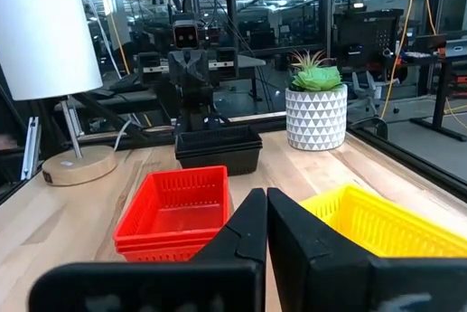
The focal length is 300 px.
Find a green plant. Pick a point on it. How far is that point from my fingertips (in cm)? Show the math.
Where the fingertips would meet: at (268, 200), depth ~ 10.9 cm
Green plant: at (315, 78), depth ~ 59.1 cm
Ahead = object depth - fingertip depth = 59.1 - 10.9 = 48.2 cm
Right of the fingertips ~ 14.2 cm
Down from the fingertips ~ -16.2 cm
Distance = sqrt(ahead**2 + right**2 + down**2) = sqrt(48.2**2 + 14.2**2 + (-16.2)**2) = 52.8 cm
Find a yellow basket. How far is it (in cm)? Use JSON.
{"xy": [379, 225], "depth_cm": 30.9}
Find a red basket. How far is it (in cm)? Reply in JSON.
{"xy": [176, 212], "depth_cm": 42.0}
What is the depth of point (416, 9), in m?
3.362
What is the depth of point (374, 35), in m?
2.299
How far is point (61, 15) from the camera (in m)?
0.489
